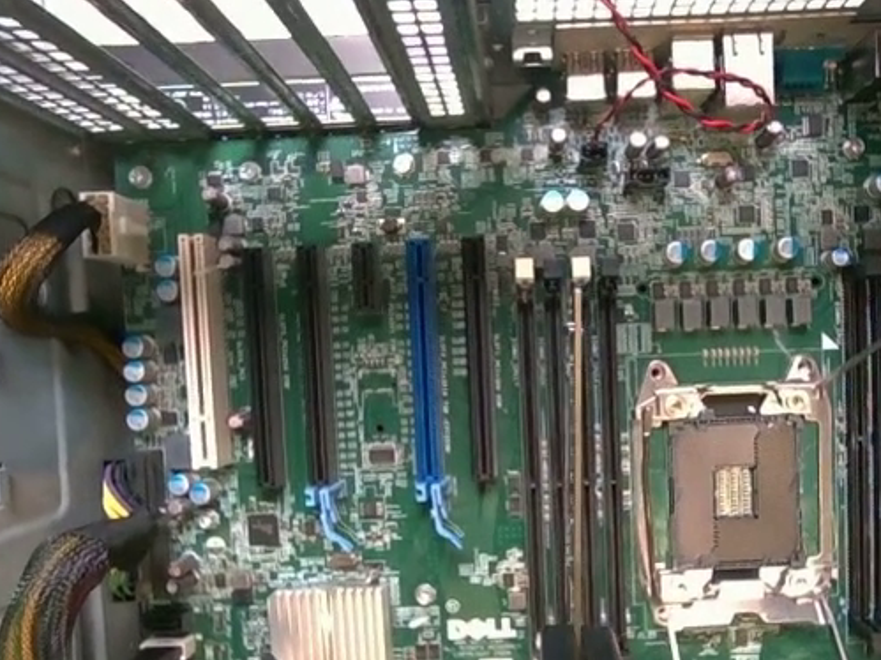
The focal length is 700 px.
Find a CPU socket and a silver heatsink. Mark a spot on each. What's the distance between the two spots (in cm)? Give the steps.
CPU socket: pixel (735, 493), depth ~ 27.0 cm
Silver heatsink: pixel (331, 641), depth ~ 26.6 cm
Difference across the image ~ 16.6 cm
Depth difference = 27.0 - 26.6 = 0.4 cm
Distance = sqrt(difference across the image**2 + depth difference**2) = sqrt(16.6**2 + 0.4**2) = 16.6 cm
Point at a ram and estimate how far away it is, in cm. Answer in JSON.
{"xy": [576, 449], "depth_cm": 25.9}
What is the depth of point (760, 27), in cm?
23.1
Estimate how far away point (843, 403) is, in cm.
26.9
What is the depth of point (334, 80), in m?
0.217
